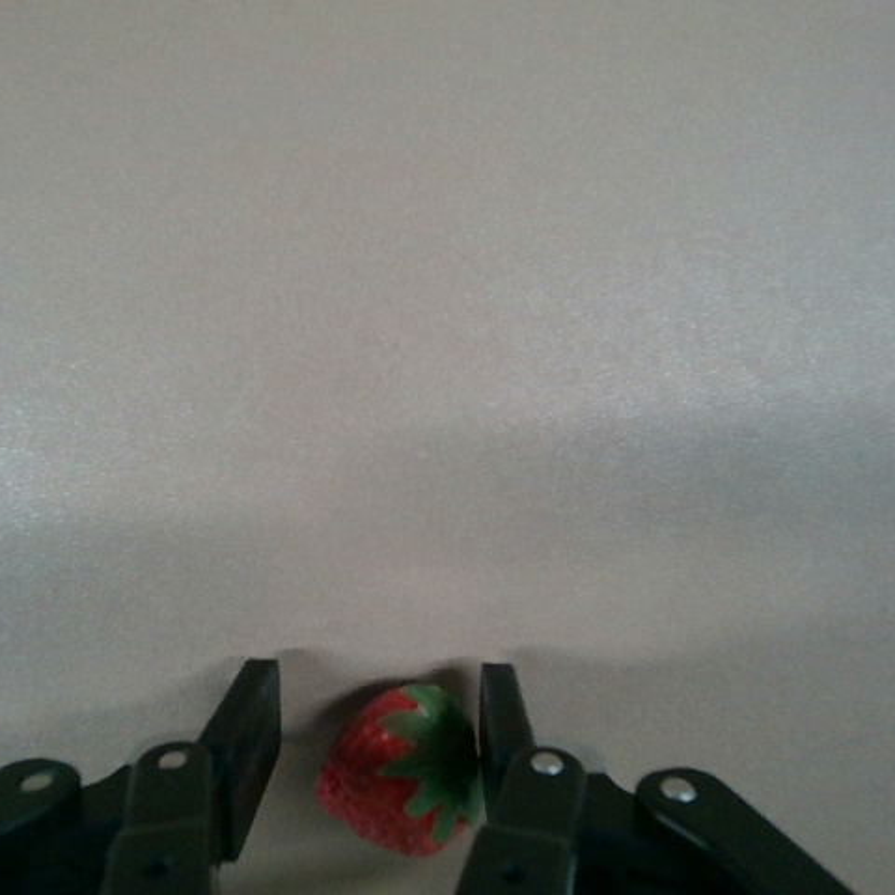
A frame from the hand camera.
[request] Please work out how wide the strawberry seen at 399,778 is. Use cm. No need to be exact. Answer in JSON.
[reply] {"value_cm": 3}
